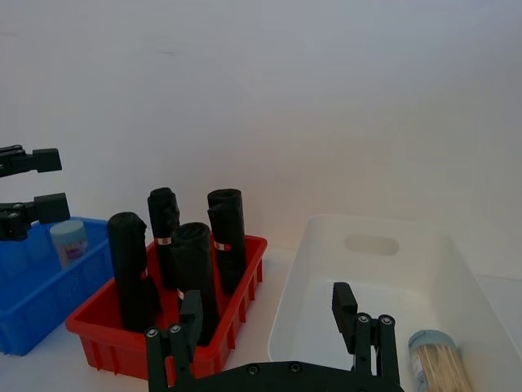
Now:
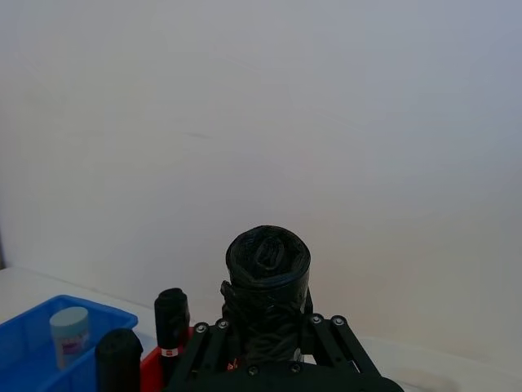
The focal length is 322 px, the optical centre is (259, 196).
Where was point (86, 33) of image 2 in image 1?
out of view
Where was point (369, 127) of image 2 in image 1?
[324, 36]
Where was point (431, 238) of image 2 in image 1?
[377, 131]
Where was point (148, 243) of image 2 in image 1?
[129, 165]
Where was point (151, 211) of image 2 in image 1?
[128, 134]
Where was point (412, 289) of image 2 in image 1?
[362, 178]
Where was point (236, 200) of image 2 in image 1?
[209, 114]
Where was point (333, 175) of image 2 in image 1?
[294, 83]
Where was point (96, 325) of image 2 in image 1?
[92, 236]
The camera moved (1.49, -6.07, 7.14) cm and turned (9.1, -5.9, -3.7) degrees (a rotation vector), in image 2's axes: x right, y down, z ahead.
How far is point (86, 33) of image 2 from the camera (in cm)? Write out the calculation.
Match in image 1: out of view, so can't triangulate
Estimated depth ≈ 54.9 cm
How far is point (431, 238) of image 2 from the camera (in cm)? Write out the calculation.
Match in image 1: (377, 131)
Lens distortion: small
Corrected for the turn = (377, 131) rotated by (-9.1, 5.9, 3.7) degrees = (416, 190)
Disparity in y = 190 - 238 = -48 px
Pixels from centre = 190 - 196 = -6 px
Depth = (focal length * move down - pixels from centre * move ahead) / disparity = (322 * (-6.07) - (-6) * 7.14) / (-48) = (-1954.54 - (-42.84)) / (-48) = -1911.7 / (-48) = 39.8 cm
